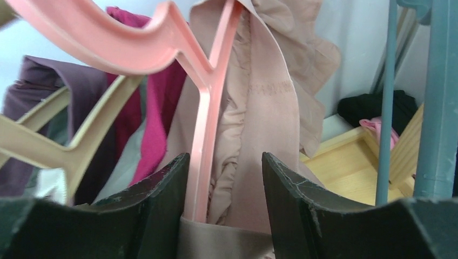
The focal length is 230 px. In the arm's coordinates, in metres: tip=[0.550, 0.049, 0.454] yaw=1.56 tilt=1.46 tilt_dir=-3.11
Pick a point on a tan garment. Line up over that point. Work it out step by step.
Tan garment: pixel (261, 114)
Spot straight below the gripper: (230, 162)
Error right in the picture: about 0.025 m
Error up in the picture: about 0.031 m
Picture right, in the arm's axes = (cos(yaw), sin(yaw)) = (cos(1.56), sin(1.56)) = (0.011, 1.000)
Picture up, in the arm's axes = (-sin(yaw), cos(yaw)) = (-1.000, 0.011)
Move = error right * picture right + error up * picture up = 0.025 * (0.011, 1.000) + 0.031 * (-1.000, 0.011) = (-0.031, 0.025) m
Goal = tip + move = (0.550, 0.049) + (-0.031, 0.025) = (0.519, 0.074) m
Distance to move = sqrt((-0.031)^2 + 0.025^2) = 0.040 m
Already lined up (within 0.02 m)? 0.040 >= 0.02, so no
